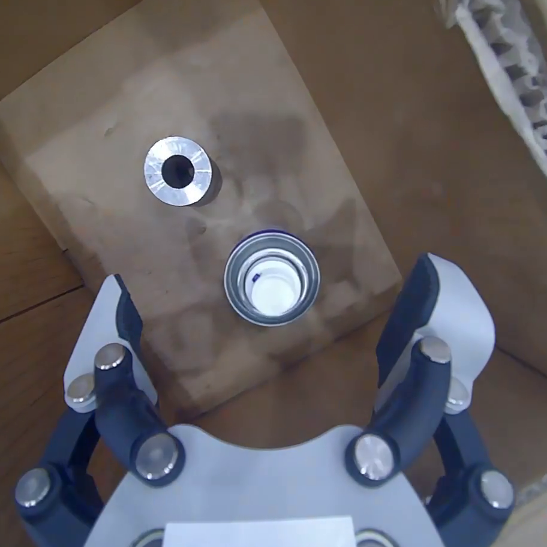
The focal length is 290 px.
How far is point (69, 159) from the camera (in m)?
0.20
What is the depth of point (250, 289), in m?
0.12
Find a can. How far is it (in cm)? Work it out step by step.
Location: (272, 271)
Edges: (272, 230), (272, 326)
Size in pixels = 326 − 230 = 96 px
Physical size ≈ 4.1 cm
Distance = focal length × physical size ÷ size in pixels = 290 × 4.1 ÷ 96 = 12.4 cm
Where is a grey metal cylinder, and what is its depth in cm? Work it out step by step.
Location: (179, 172)
Edges: (182, 137), (182, 206)
Size in pixels = 206 − 137 = 69 px
Physical size ≈ 3.9 cm
Distance = focal length × physical size ÷ size in pixels = 290 × 3.9 ÷ 69 = 16.4 cm
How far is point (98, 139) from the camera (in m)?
0.20
